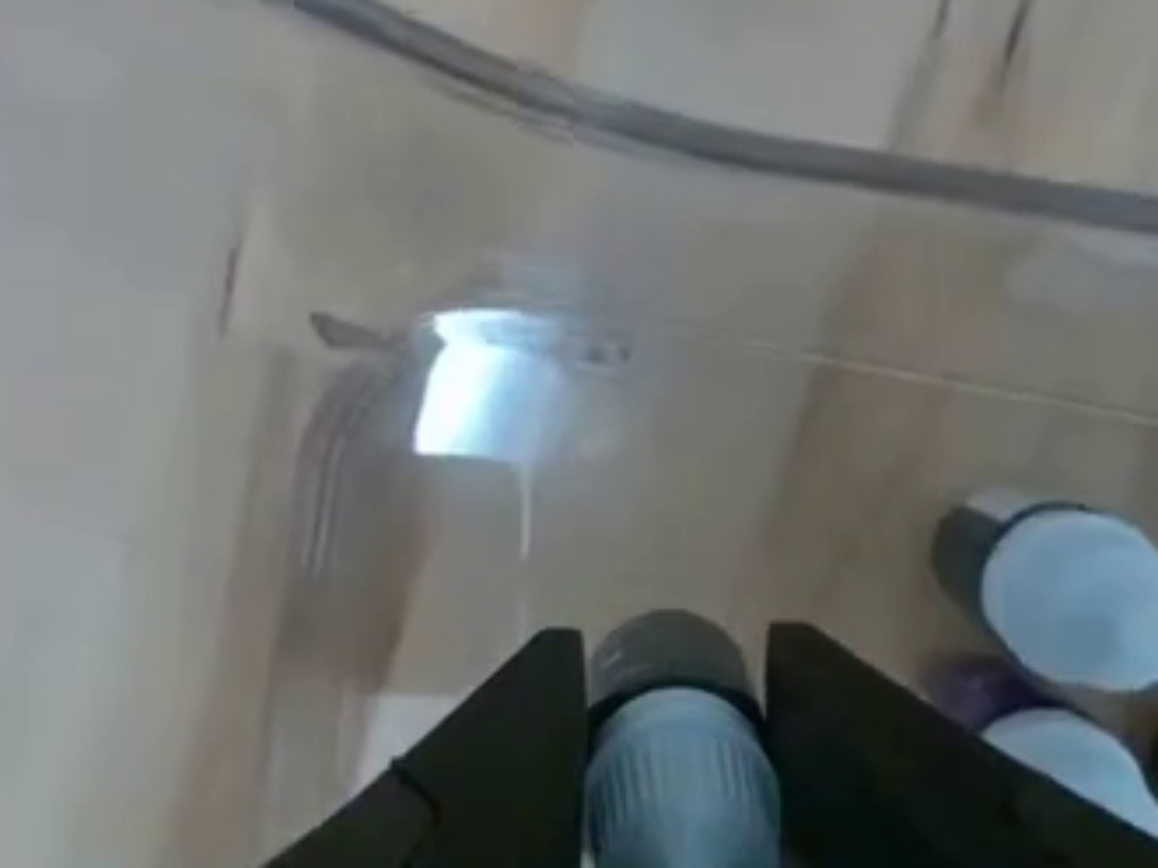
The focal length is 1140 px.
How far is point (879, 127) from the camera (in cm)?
15.0
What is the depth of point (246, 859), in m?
0.17
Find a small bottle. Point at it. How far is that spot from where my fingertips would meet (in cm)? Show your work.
Where the fingertips would meet: pixel (688, 686), depth ~ 11.0 cm
Small bottle: pixel (1051, 568), depth ~ 11.5 cm
Forward = object depth - fingertip depth = 11.5 - 11.0 = 0.5 cm
Right of the fingertips ~ 3.8 cm
Down from the fingertips ~ -1.1 cm
Straight-line distance = sqrt(forward**2 + right**2 + down**2) = sqrt(0.5**2 + 3.8**2 + (-1.1)**2) = 4.0 cm
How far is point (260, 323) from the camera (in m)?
0.16
